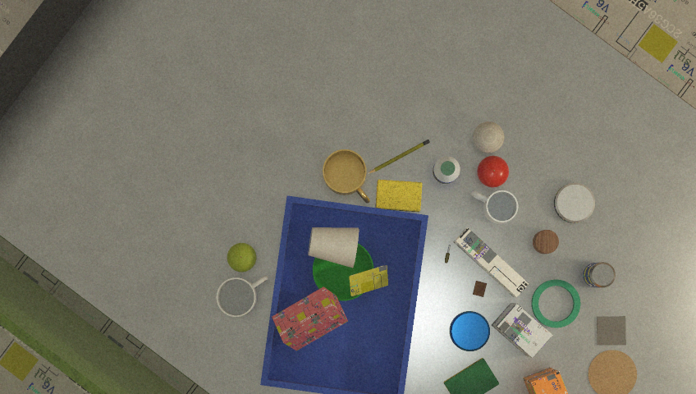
real length of the cup at column 334, row 245? Roughly is fine. Answer in a sentence. -> The estimated length of the cup at column 334, row 245 is 0.1m.
Camera-to-cylinder at column 545, row 241 range? Roughly is fine. Answer in a sentence. -> From the viewpoint of this photo, the cylinder at column 545, row 241 is 4.3m away.
width of the box at column 309, row 318? Roughly is fine. Answer in a sentence. -> The real width of the box at column 309, row 318 is roughly 0.1m.
Does the cup at column 334, row 245 measure less than 0.1m from side to side? -> Yep
